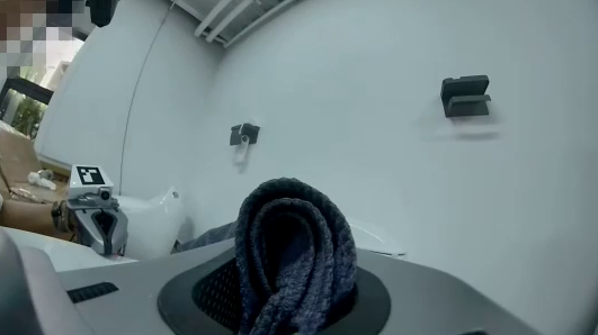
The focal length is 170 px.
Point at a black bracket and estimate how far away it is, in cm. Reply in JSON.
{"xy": [244, 130], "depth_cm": 102.3}
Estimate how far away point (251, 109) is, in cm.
121.7
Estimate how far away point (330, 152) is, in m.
0.707
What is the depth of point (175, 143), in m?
1.688
